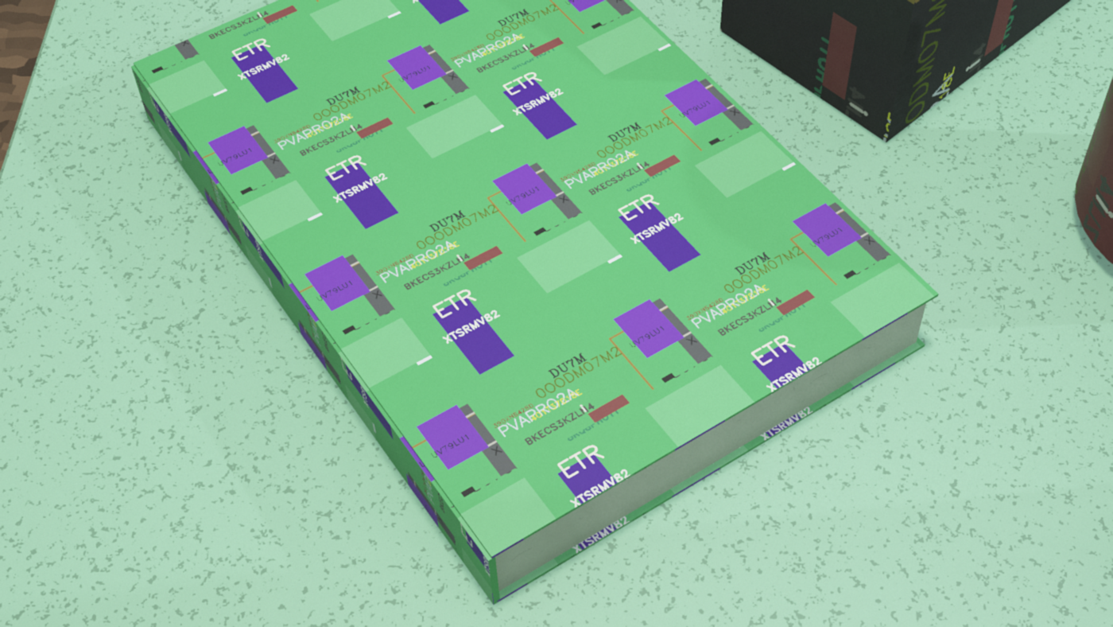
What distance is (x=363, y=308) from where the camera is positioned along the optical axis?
16.80 inches

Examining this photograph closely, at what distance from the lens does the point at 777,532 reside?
16.07 inches

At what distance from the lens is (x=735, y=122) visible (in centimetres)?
46.6

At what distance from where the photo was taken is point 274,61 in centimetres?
48.7

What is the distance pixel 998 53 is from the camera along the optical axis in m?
0.513

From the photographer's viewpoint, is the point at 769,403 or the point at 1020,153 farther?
the point at 1020,153

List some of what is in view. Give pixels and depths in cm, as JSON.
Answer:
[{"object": "book", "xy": [530, 252], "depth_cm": 43.7}]

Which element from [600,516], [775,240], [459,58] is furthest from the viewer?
[459,58]

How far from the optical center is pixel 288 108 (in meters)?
0.474

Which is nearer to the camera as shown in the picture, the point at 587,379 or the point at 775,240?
the point at 587,379

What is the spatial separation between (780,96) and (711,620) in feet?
0.613

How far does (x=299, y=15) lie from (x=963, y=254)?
0.218 meters

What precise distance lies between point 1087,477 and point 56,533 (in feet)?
0.888

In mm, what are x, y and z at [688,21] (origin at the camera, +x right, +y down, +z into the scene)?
(44, -98, 529)

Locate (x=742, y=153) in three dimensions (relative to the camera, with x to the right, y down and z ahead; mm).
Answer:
(54, -46, 458)

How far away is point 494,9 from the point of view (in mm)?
499

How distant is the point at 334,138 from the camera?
46.6 cm

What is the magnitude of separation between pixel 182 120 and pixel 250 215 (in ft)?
0.150
